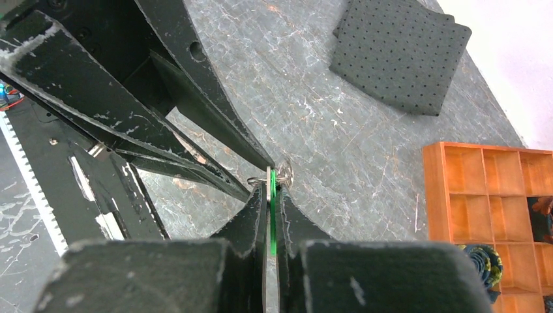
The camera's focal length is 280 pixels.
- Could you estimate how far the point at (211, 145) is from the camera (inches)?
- 17.8 in from the camera.
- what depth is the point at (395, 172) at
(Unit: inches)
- It's roughly 20.2 in from the lens.
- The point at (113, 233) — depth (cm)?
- Around 39.7 cm.
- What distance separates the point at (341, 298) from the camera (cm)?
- 3.0 cm from the camera.
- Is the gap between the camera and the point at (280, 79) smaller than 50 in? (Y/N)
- Y.
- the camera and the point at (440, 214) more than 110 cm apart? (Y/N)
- N.
